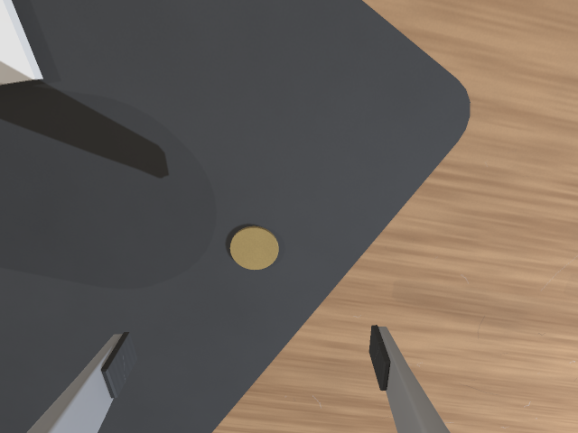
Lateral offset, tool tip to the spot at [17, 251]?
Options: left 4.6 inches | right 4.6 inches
left 4.6 inches
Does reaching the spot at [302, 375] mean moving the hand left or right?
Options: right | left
right
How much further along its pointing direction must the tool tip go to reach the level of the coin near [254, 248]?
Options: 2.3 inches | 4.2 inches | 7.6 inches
2.3 inches
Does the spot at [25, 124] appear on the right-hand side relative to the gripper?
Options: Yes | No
No
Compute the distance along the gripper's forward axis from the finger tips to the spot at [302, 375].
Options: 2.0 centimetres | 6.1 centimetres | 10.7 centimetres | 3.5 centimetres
6.1 centimetres
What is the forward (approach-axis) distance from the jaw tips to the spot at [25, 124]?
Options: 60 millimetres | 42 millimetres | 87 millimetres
60 millimetres
